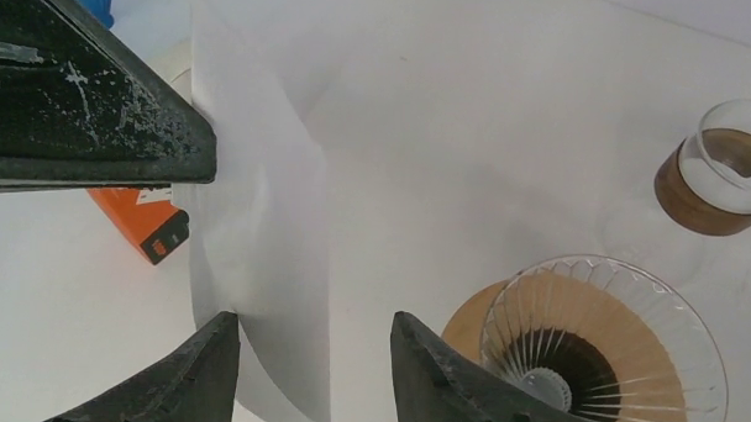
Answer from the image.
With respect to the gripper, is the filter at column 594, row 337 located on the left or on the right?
That's right.
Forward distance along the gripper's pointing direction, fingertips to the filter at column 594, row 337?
It's 2.2 in.
